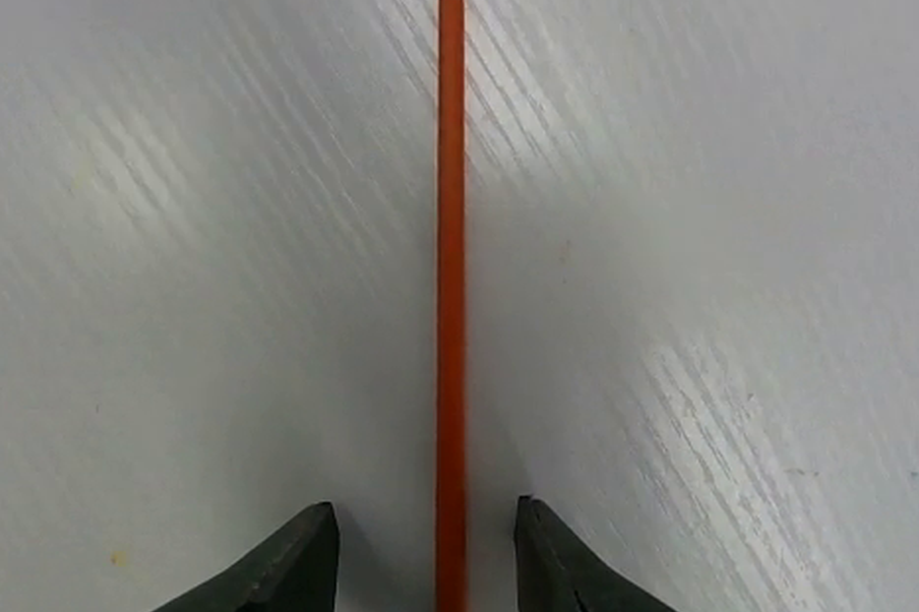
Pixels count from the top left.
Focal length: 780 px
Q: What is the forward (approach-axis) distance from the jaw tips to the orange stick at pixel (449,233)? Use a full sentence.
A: In the gripper's forward direction, the gap from the tips to the orange stick at pixel (449,233) measures 3.2 centimetres.
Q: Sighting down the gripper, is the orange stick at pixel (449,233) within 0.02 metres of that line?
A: no
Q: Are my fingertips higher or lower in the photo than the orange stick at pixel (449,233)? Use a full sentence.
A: The fingertips are lower in the photo.
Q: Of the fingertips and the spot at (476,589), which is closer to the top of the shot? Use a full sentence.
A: The fingertips are closer to the top edge than the spot at (476,589).
